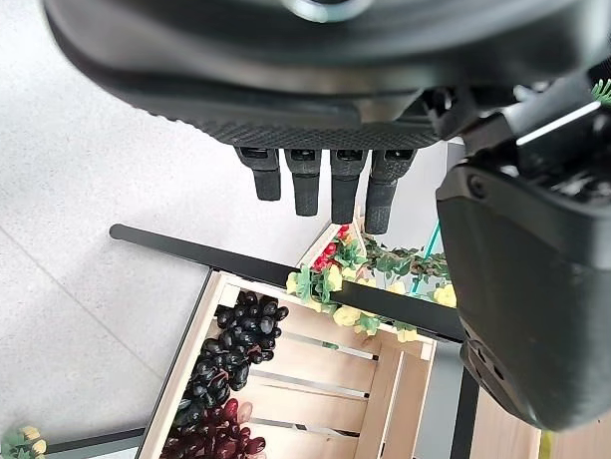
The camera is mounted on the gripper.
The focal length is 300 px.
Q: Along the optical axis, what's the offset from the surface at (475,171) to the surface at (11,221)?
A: 450 millimeters
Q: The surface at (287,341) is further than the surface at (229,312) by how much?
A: 72 millimeters
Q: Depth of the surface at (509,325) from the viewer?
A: 63 millimeters
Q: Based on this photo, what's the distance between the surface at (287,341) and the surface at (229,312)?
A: 119 millimeters
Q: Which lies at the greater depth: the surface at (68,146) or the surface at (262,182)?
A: the surface at (68,146)
